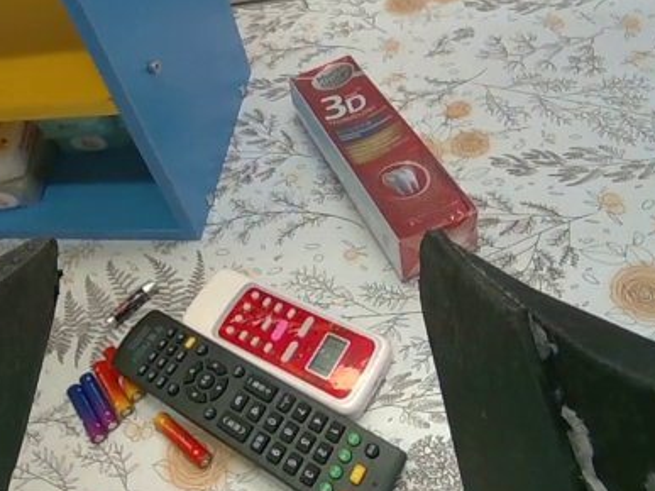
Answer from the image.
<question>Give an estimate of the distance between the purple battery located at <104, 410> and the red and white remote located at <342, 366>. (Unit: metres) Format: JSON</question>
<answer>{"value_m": 0.151}</answer>
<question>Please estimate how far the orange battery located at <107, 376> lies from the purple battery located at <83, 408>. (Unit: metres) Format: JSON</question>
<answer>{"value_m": 0.024}</answer>
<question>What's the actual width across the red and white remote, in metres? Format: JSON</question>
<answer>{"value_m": 0.048}</answer>
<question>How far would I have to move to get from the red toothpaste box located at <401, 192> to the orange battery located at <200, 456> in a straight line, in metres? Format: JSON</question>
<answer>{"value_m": 0.202}</answer>
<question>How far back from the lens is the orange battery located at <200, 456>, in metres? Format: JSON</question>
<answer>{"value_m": 0.380}</answer>
